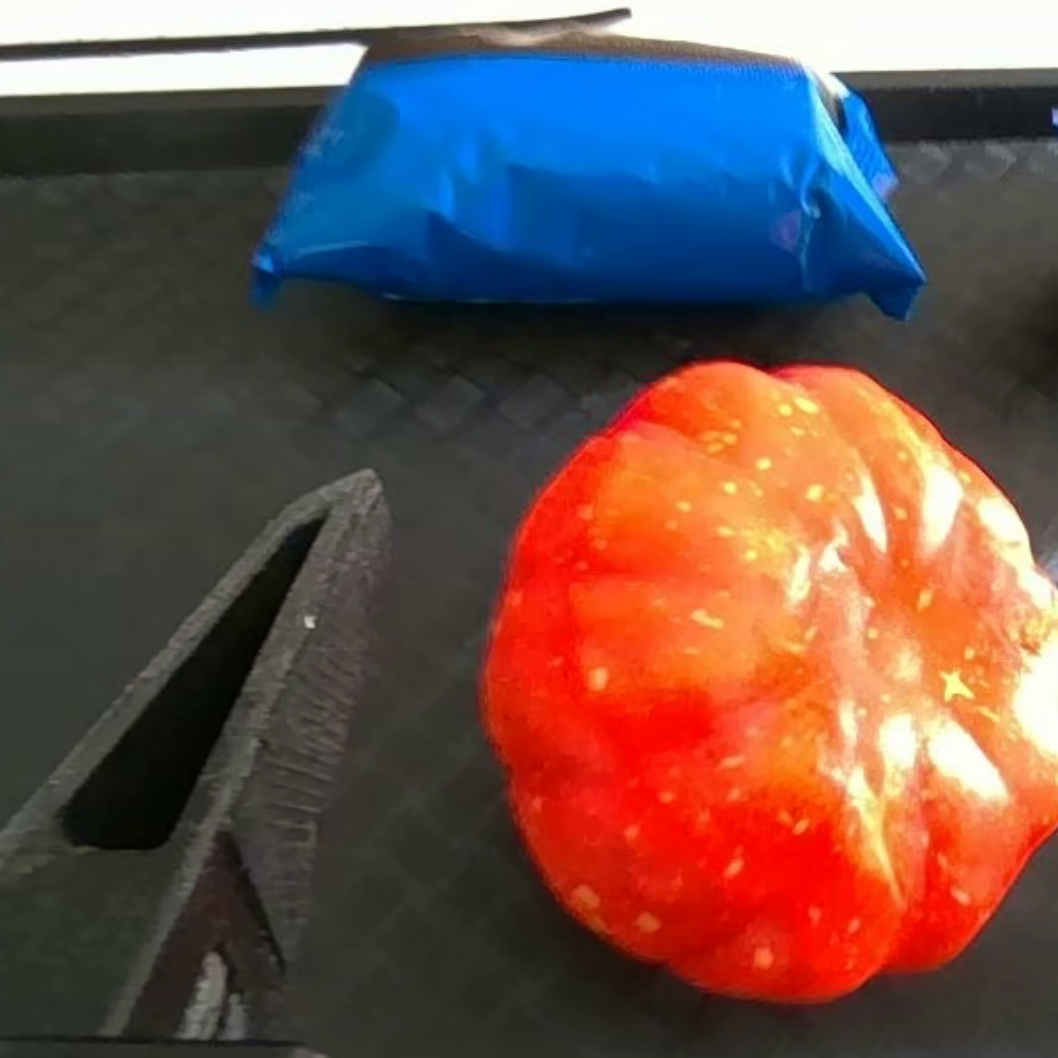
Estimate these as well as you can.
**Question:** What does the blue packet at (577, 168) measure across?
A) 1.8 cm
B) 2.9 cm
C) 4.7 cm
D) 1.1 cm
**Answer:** C) 4.7 cm

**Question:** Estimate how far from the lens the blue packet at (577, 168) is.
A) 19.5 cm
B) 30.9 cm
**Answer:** A) 19.5 cm

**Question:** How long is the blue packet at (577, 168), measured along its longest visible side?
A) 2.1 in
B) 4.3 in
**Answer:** B) 4.3 in

